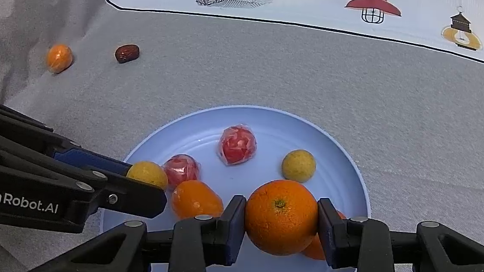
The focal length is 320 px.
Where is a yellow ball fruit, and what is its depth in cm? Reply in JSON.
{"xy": [298, 166], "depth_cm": 24.7}
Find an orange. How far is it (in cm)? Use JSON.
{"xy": [281, 212], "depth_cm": 12.8}
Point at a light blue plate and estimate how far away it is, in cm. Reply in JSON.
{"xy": [281, 133], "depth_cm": 27.8}
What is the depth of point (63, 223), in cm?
9.4
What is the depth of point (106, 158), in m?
0.170
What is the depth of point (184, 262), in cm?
7.1
